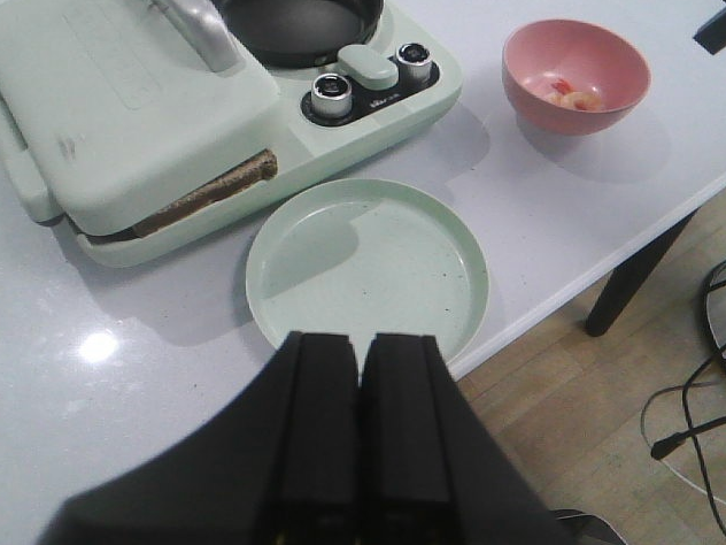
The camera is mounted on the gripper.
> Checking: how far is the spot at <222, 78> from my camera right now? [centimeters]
approx. 38.7 centimeters
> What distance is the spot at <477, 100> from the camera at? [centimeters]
approx. 56.4 centimeters
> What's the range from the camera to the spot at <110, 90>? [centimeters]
approx. 39.2 centimeters
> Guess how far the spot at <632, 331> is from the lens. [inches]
approx. 51.7 inches
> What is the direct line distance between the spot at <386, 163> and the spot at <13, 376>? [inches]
approx. 13.2 inches
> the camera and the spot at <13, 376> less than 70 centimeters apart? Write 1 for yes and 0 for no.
1
